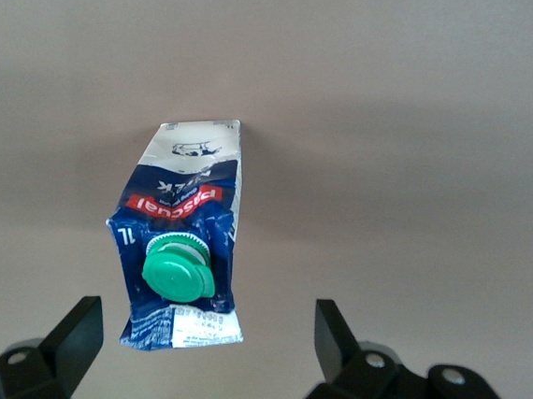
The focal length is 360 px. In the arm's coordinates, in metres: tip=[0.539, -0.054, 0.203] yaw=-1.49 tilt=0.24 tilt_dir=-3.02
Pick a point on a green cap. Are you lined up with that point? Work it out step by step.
Green cap: pixel (179, 269)
Spot straight below the gripper: (212, 293)
Offset right in the picture: about -0.015 m
Offset up in the picture: about 0.018 m
Picture right, in the arm's axes = (cos(yaw), sin(yaw)) = (cos(-1.49), sin(-1.49)) = (0.081, -0.997)
Picture up, in the arm's axes = (-sin(yaw), cos(yaw)) = (0.997, 0.081)
Move = offset right * picture right + offset up * picture up = -0.015 * (0.081, -0.997) + 0.018 * (0.997, 0.081) = (0.017, 0.016) m
New position = tip + move = (0.539, -0.054) + (0.017, 0.016) = (0.556, -0.038) m
Length of the move = sqrt(0.017^2 + 0.016^2) = 0.023 m
Lined up (within 0.02 m)? 0.023 >= 0.02, so no
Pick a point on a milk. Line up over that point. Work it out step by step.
Milk: pixel (182, 249)
Spot straight below the gripper: (212, 293)
Offset right in the picture: about -0.013 m
Offset up in the picture: about 0.026 m
Picture right, in the arm's axes = (cos(yaw), sin(yaw)) = (cos(-1.49), sin(-1.49)) = (0.081, -0.997)
Picture up, in the arm's axes = (-sin(yaw), cos(yaw)) = (0.997, 0.081)
Move = offset right * picture right + offset up * picture up = -0.013 * (0.081, -0.997) + 0.026 * (0.997, 0.081) = (0.025, 0.015) m
New position = tip + move = (0.539, -0.054) + (0.025, 0.015) = (0.564, -0.039) m
Length of the move = sqrt(0.025^2 + 0.015^2) = 0.029 m
Lined up before moving (within 0.02 m)? 0.029 >= 0.02, so no
